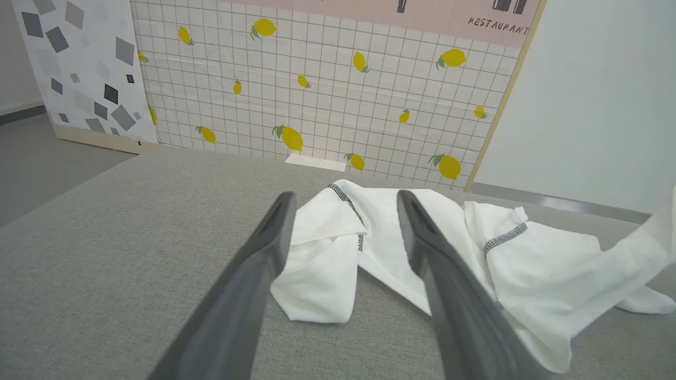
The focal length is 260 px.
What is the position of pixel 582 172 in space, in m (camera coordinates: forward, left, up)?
(1.052, -1.043, 0.037)

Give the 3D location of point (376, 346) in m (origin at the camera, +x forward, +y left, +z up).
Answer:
(0.210, -0.034, -0.135)

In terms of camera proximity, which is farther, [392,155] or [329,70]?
[392,155]

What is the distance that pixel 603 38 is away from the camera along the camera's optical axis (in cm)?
82.7

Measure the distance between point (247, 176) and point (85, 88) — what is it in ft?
3.599

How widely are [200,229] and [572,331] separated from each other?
37.5cm

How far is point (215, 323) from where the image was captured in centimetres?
6.1

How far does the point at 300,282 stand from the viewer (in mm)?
225

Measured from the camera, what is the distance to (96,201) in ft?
1.091

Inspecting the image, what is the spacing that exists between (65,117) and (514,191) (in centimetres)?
200.4

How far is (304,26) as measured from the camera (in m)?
0.808

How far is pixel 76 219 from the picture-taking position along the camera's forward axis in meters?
0.298

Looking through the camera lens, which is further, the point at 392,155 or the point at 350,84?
the point at 392,155

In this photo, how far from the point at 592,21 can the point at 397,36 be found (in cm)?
67.9

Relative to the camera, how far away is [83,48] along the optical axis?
3.029ft

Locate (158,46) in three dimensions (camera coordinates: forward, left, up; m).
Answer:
(0.893, 0.614, 0.473)

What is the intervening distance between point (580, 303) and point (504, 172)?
103.7 cm

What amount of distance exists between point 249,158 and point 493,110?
0.788 m

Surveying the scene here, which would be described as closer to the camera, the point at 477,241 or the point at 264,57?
the point at 477,241

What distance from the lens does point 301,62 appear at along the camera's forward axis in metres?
0.861

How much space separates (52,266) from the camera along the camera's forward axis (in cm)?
24.1

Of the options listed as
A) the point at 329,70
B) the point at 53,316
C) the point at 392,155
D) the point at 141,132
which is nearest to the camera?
the point at 53,316

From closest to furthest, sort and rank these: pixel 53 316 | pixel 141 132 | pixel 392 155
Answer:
pixel 53 316 → pixel 392 155 → pixel 141 132
